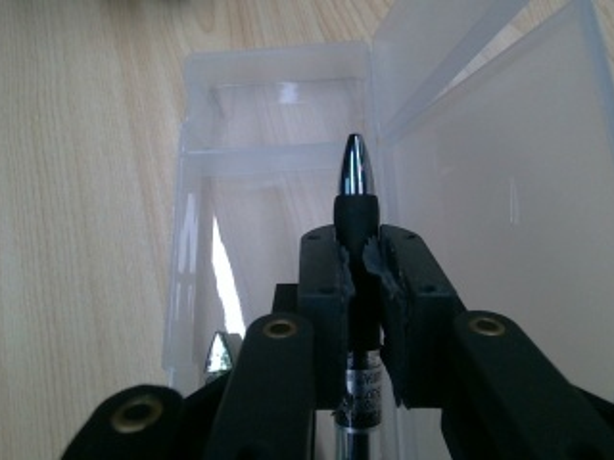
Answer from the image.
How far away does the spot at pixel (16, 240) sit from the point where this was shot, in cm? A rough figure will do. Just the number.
17
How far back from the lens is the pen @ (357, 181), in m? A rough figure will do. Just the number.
0.10
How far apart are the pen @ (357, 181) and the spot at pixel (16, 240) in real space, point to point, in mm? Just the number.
149
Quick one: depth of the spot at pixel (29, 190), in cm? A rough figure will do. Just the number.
18
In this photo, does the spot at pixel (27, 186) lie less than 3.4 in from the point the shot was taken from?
nope
